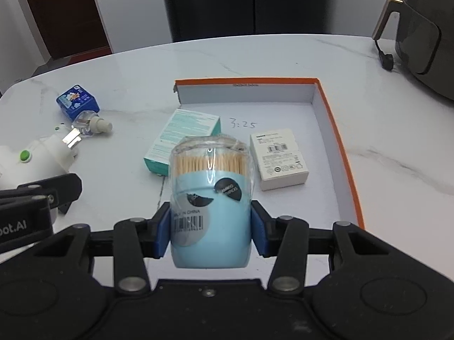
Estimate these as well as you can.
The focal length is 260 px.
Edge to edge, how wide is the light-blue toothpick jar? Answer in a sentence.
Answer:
The real width of the light-blue toothpick jar is roughly 38 mm.
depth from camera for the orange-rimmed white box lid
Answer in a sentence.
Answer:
From the lens, the orange-rimmed white box lid is about 332 mm away.
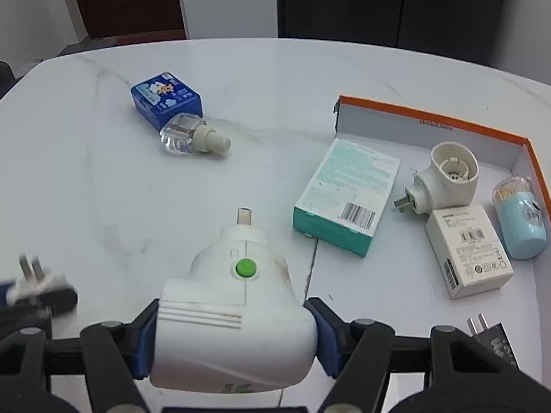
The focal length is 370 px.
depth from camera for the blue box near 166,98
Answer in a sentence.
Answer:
From the lens, the blue box near 166,98 is about 411 mm away.
